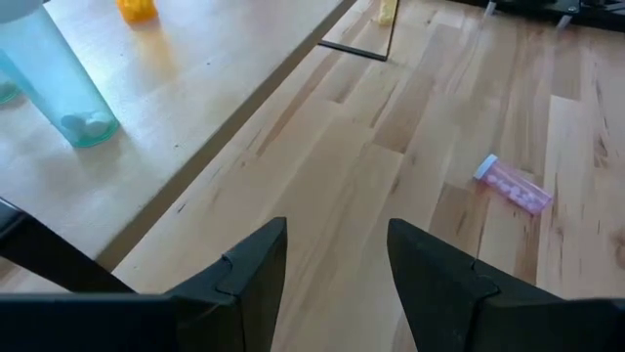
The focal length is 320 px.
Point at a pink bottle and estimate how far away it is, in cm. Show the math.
Location: (493, 172)
Opposite edges: (506, 195), (520, 176)
Size in pixels = √((520 - 506)² + (195 - 176)²) = 24 px
Actual size ≈ 2.1 cm
Distance from the camera = focal length · actual size / size in pixels = 320 · 2.1 / 24 = 28.0 cm
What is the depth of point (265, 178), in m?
0.315
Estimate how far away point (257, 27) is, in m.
0.202
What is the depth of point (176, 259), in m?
0.264
